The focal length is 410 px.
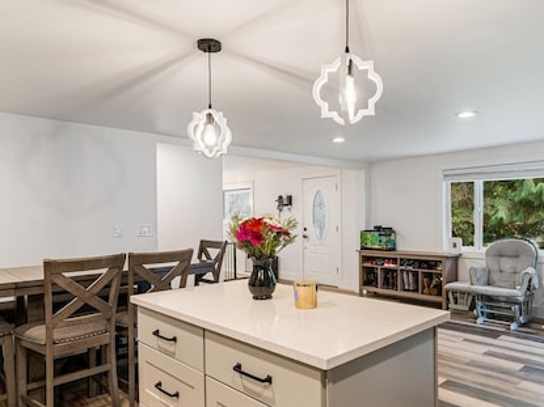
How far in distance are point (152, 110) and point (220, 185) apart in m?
2.20

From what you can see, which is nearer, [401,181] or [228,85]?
[228,85]

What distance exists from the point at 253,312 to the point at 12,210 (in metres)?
2.90

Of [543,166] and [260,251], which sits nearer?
[260,251]

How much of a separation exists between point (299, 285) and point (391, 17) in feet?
4.15

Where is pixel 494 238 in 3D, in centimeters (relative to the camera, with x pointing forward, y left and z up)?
(516, -300, -47)

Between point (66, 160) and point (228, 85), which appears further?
point (66, 160)

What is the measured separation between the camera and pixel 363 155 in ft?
18.6

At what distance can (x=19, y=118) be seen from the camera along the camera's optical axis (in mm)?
3750

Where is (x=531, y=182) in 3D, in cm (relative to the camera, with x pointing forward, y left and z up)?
(478, -326, 27)

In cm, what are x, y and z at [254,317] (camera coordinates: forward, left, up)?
(162, 6, -45)

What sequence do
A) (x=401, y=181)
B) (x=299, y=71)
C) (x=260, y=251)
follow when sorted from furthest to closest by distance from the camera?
(x=401, y=181) → (x=299, y=71) → (x=260, y=251)

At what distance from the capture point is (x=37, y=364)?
2896mm

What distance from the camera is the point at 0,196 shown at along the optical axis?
3648 millimetres

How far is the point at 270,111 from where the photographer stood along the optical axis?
3.46 metres

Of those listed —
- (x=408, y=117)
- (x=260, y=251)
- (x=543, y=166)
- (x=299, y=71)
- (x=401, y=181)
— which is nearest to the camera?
(x=260, y=251)

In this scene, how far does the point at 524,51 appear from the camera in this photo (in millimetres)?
2088

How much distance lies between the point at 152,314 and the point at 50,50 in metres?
1.49

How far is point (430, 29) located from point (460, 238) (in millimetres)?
4208

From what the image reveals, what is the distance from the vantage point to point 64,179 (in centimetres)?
394

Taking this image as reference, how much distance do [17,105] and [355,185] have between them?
4.72m

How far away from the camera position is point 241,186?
8942 mm

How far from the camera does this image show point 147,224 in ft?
14.4
